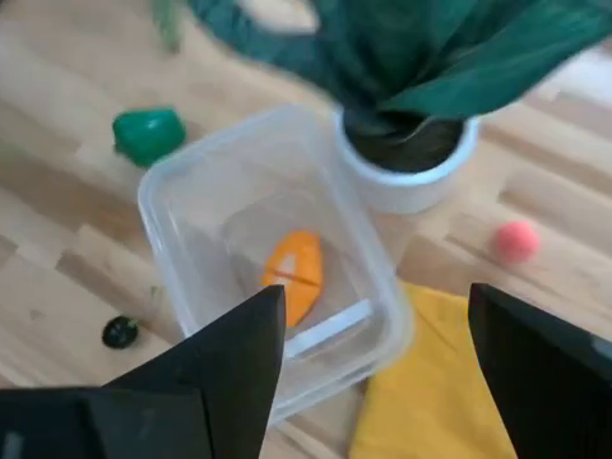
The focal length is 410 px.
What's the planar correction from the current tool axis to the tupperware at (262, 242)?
left 7.6 cm; down 7.0 cm

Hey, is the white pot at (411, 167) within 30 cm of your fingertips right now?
yes

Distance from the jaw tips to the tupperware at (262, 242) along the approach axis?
21.0 cm

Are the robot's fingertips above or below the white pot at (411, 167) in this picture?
below

